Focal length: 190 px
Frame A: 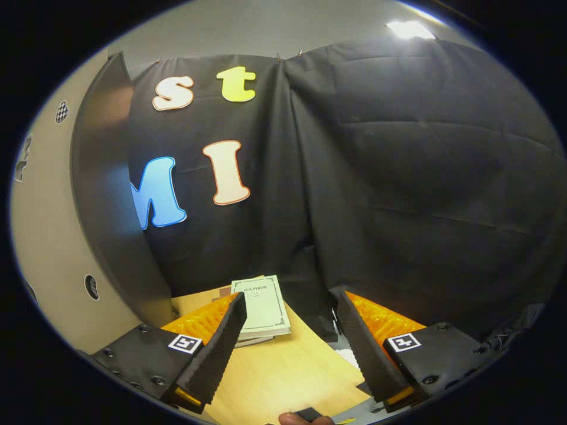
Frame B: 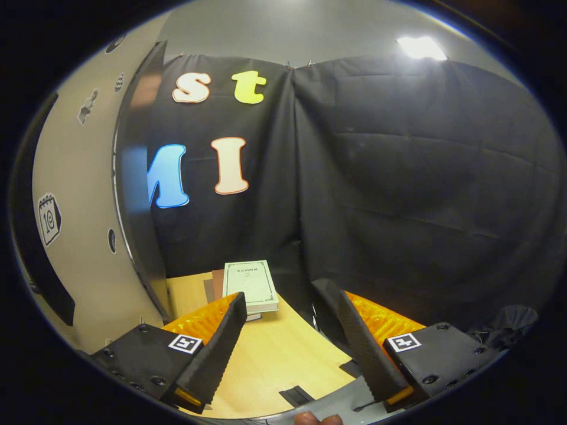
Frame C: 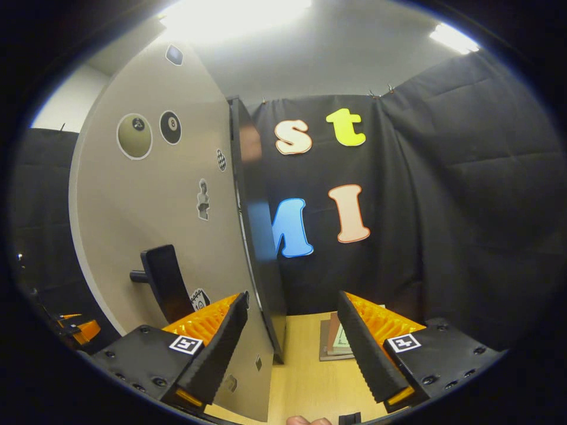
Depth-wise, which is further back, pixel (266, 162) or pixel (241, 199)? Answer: pixel (266, 162)
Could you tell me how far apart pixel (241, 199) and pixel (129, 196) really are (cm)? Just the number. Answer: 27.9
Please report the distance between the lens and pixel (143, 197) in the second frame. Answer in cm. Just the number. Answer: 42.9
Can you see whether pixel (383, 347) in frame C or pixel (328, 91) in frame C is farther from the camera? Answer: pixel (328, 91) in frame C
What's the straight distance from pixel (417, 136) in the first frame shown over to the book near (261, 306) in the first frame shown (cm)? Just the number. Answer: 78.2
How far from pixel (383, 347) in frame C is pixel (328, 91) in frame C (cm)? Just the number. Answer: 135.0
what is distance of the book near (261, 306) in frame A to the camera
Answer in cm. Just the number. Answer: 46.3
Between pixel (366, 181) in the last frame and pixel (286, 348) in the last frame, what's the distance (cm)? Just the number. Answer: 92.1
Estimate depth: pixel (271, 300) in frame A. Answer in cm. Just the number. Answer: 47.8
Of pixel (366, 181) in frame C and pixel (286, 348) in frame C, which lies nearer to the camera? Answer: pixel (286, 348) in frame C
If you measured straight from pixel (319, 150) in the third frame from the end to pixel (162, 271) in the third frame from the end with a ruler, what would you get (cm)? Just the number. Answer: 87.0
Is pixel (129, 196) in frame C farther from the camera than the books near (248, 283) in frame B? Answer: No.
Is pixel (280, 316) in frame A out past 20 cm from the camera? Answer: Yes.
